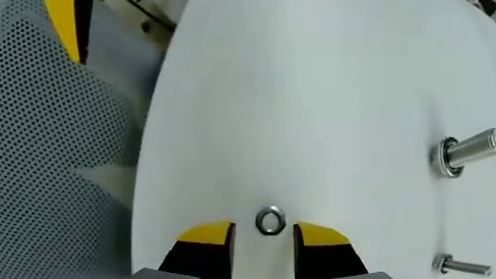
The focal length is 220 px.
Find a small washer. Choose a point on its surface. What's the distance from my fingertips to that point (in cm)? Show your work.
Where the fingertips would meet: pixel (261, 230), depth ≈ 12.5 cm
Small washer: pixel (271, 220), depth ≈ 13.3 cm
Forward = object depth − fingertip depth = 13.3 − 12.5 = 0.8 cm
Right of the fingertips ≈ 0.7 cm
Down from the fingertips ≈ -0.4 cm
Straight-line distance = √(forward² + right² + down²) = √(0.8² + 0.7² + (-0.4)²) = 1.1 cm
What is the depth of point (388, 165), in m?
0.141
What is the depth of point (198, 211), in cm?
13.6
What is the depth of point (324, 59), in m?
0.171
